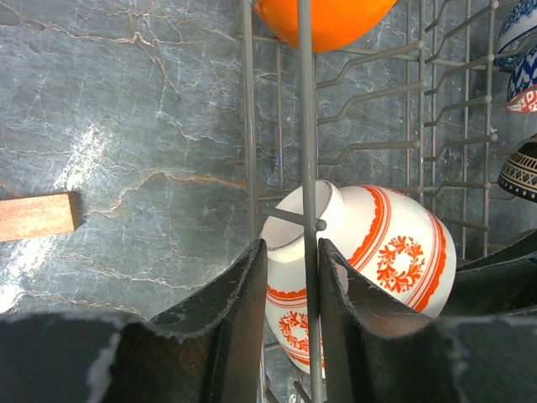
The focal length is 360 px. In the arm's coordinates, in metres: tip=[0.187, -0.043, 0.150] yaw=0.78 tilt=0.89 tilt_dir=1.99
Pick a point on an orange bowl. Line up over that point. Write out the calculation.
Orange bowl: pixel (345, 18)
Where the gripper would land: (218, 215)
Offset right in the picture ≈ 0.048 m
Offset up in the picture ≈ 0.113 m
Picture right, in the arm's axes = (cos(yaw), sin(yaw)) = (cos(0.78), sin(0.78)) = (0.711, 0.703)
Picture up, in the arm's axes = (-sin(yaw), cos(yaw)) = (-0.703, 0.711)
Move = offset right × picture right + offset up × picture up = 0.048 × (0.711, 0.703) + 0.113 × (-0.703, 0.711) = (-0.045, 0.114) m
New position = tip + move = (0.187, -0.043) + (-0.045, 0.114) = (0.142, 0.071) m
Length of the move = √((-0.045)² + 0.114²) = 0.123 m
Already lined up (within 0.02 m)? 0.123 ≥ 0.02, so no
